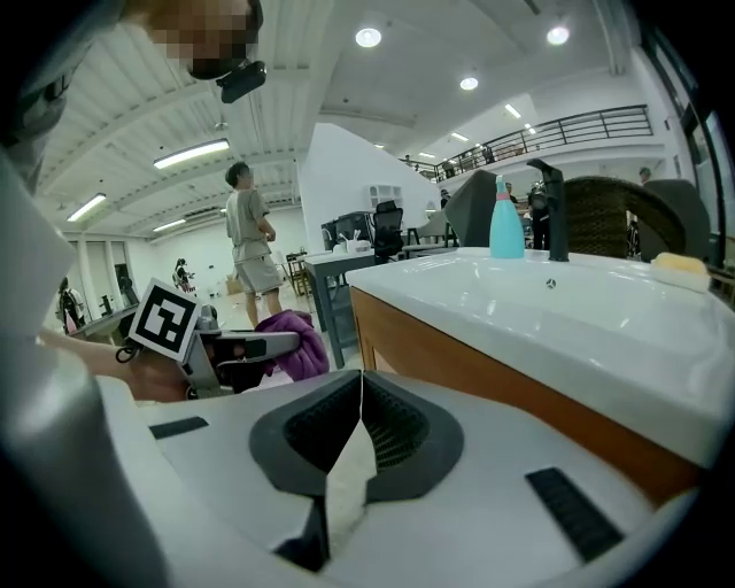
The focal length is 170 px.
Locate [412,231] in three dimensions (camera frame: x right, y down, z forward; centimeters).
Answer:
(50.9, -59.2, 173.7)

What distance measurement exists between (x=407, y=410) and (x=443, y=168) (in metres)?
7.672

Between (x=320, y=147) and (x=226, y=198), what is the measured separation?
2.991m

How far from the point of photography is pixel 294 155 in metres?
2.680

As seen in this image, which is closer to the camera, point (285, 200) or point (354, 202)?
point (354, 202)

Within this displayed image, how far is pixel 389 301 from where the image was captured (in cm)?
22.4

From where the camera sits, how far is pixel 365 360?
405 mm

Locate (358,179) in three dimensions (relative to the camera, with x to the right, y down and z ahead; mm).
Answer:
(-115, -2329, 3391)

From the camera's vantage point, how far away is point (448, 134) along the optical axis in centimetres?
449.7

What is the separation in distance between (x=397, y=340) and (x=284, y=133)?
3.519 m

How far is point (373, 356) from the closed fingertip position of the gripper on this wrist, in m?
0.270

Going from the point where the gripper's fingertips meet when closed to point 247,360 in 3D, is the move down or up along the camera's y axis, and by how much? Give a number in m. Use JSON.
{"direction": "down", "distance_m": 0.027}

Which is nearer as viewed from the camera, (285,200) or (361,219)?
(361,219)

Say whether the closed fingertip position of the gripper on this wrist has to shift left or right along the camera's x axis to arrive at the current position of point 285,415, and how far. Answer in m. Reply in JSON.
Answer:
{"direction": "left", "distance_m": 0.025}

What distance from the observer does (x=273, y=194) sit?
4297 millimetres

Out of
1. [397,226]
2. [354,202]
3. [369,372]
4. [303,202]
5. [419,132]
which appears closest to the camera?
[369,372]

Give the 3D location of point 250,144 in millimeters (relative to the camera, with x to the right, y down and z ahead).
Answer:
(-1920, -2439, 2121)

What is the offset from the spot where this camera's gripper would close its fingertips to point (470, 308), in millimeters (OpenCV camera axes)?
(92, -37, 20)

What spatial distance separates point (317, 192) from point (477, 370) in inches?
138.47

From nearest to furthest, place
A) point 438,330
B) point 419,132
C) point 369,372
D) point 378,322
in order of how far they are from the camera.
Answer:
point 369,372
point 438,330
point 378,322
point 419,132

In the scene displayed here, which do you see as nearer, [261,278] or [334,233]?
[261,278]

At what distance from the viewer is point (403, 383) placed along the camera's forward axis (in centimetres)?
8.6

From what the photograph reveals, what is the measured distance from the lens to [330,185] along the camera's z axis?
306.5 centimetres

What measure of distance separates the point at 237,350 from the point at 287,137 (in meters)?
3.571

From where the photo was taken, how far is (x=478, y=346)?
0.108 metres

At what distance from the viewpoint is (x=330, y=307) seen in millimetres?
1071

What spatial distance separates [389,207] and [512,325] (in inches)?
108.06
